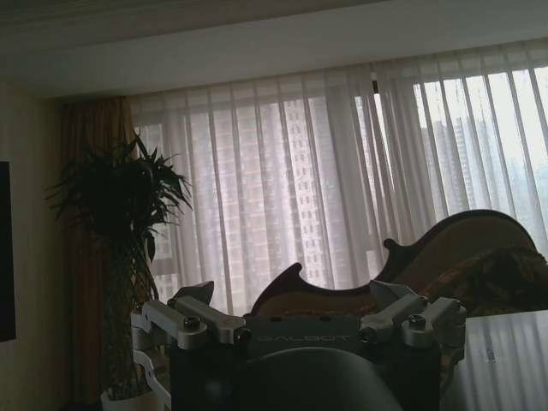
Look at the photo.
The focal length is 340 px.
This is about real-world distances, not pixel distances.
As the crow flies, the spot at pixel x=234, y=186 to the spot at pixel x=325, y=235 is three feet.
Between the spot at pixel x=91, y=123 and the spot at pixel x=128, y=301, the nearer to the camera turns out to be the spot at pixel x=128, y=301.
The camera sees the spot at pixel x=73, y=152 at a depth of eight feet.
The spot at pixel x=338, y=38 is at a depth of seven feet.
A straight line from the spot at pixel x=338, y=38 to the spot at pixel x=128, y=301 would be seven feet long.
